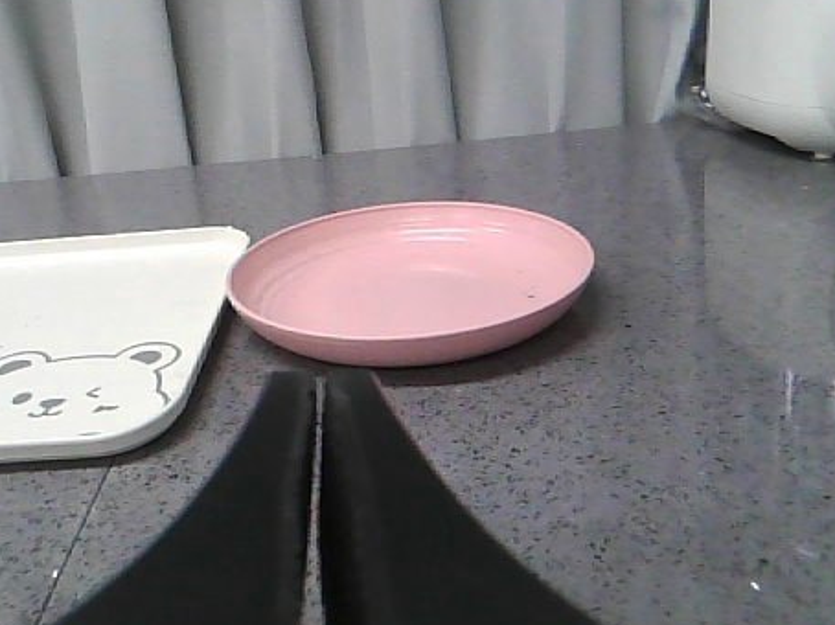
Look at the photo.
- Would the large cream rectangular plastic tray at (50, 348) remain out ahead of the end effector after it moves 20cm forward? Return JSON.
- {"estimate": true}
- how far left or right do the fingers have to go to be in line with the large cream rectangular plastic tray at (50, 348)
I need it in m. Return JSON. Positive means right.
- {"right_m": -0.142}
